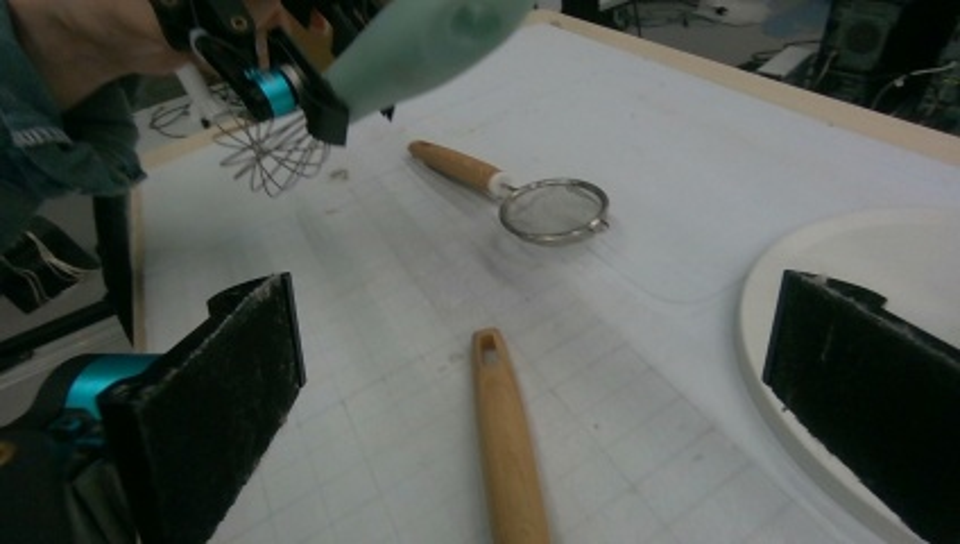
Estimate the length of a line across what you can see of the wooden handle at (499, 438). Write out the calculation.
Actual size ≈ 2.2 cm
Endpoints: (480, 442), (529, 433)
Size in pixels = √((529 - 480)² + (442 - 433)²) = 50 px
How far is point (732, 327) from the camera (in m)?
0.254
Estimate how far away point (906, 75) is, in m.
1.275
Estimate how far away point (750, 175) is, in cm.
34.2
